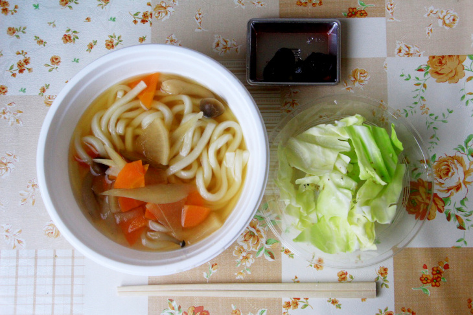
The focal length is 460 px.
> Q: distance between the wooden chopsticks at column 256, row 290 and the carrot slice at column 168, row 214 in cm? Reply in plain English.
My estimate is 10.2 centimetres.
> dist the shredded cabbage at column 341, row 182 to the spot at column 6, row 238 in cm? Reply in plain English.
28.8 centimetres or so.
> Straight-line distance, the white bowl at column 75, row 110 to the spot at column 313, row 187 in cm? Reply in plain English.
Somewhere around 19.3 centimetres.
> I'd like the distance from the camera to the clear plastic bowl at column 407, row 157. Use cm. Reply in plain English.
The depth is 38.2 centimetres.
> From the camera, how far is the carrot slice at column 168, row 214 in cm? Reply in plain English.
Estimated at 35.3 centimetres.
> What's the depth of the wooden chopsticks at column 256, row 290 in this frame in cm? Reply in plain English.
Roughly 38.7 centimetres from the viewpoint.
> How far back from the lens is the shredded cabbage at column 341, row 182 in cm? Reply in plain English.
35.6 centimetres, roughly.
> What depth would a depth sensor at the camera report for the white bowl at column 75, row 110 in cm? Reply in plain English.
Roughly 34.7 centimetres from the viewpoint.
